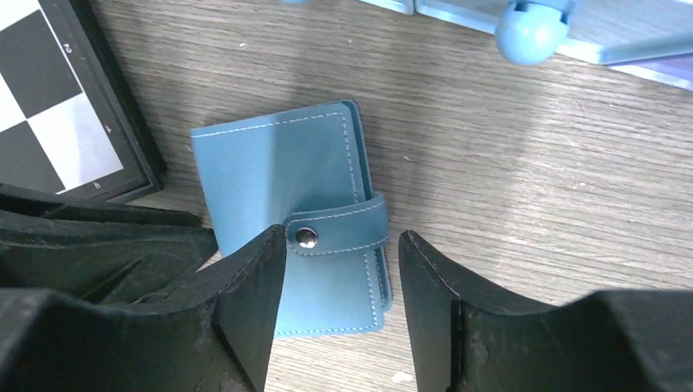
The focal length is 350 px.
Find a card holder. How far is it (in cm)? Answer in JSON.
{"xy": [282, 161], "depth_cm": 14.5}
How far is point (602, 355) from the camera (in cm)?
3.7
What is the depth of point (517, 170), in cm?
15.0
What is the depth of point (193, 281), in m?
0.088
